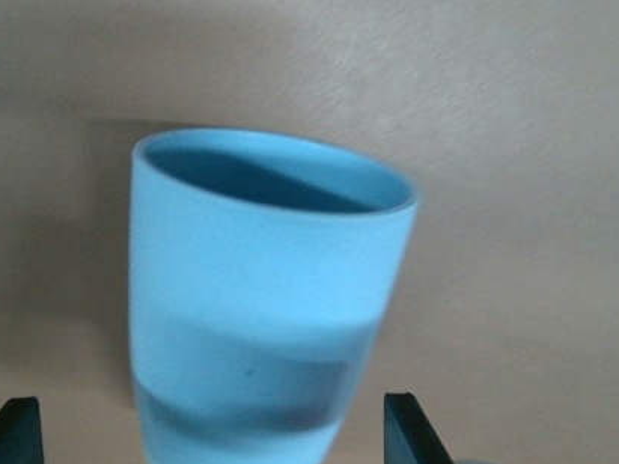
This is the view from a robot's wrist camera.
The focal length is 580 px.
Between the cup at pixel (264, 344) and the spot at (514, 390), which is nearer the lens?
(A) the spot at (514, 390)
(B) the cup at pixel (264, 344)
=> (B) the cup at pixel (264, 344)
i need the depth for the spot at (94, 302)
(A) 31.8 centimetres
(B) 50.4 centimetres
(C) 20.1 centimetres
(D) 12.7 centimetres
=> (C) 20.1 centimetres
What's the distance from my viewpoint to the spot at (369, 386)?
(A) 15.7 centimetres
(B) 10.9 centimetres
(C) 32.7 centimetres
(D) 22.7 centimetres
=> (D) 22.7 centimetres
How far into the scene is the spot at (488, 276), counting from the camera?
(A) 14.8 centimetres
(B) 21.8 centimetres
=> (B) 21.8 centimetres
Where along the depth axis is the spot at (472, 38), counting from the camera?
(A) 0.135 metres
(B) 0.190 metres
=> (B) 0.190 metres
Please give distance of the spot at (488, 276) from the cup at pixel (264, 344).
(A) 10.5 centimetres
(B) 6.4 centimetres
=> (A) 10.5 centimetres
